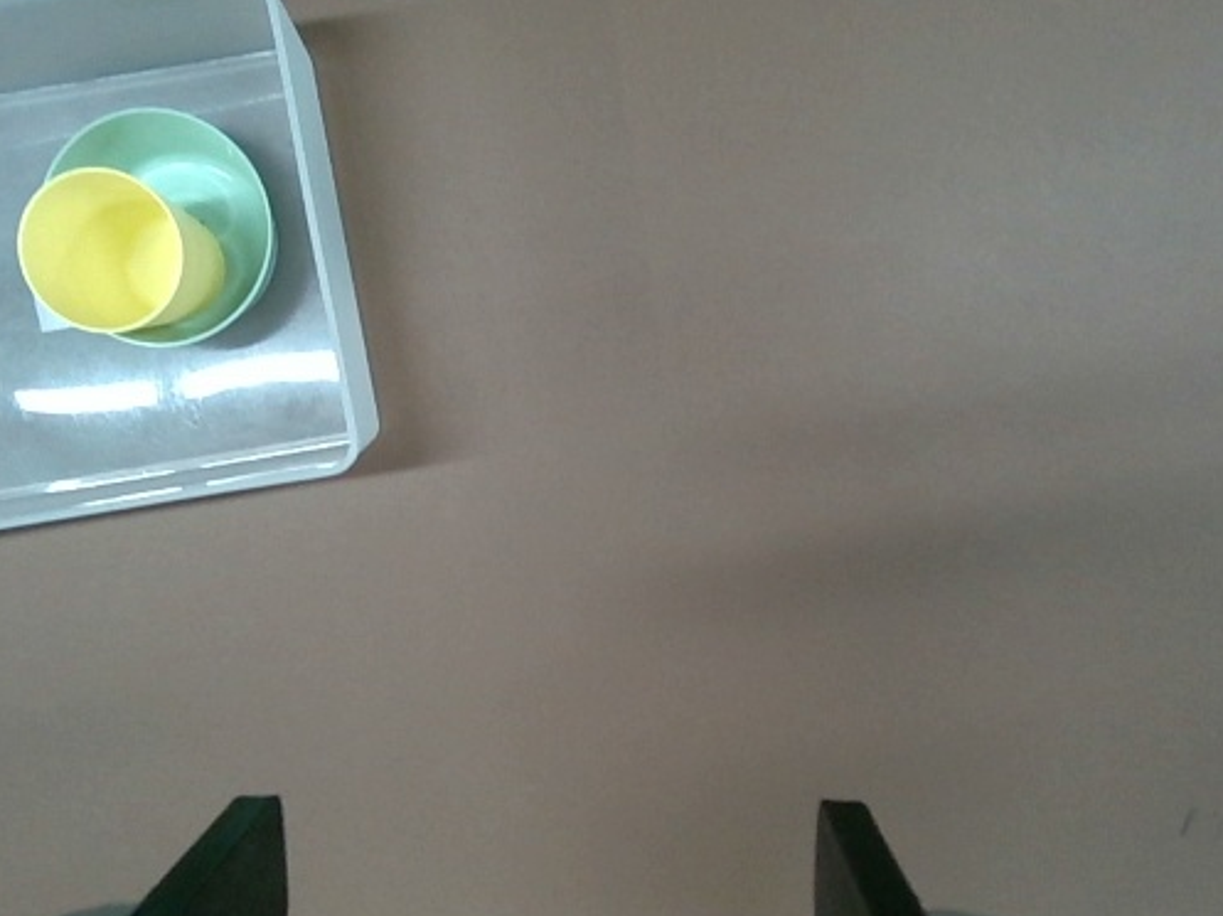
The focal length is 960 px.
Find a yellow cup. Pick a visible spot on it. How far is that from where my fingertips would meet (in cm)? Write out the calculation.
Where the fingertips would meet: at (550, 861), depth ≈ 16.4 cm
Yellow cup: at (119, 262), depth ≈ 50.4 cm
Ahead = object depth - fingertip depth = 50.4 - 16.4 = 34.0 cm
Right of the fingertips ≈ -25.1 cm
Down from the fingertips ≈ -18.9 cm
Total distance = √(ahead² + right² + down²) = √(34.0² + (-25.1)² + (-18.9)²) = 46.3 cm
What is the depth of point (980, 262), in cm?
54.5
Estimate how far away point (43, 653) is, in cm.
55.3
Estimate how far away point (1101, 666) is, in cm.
57.7
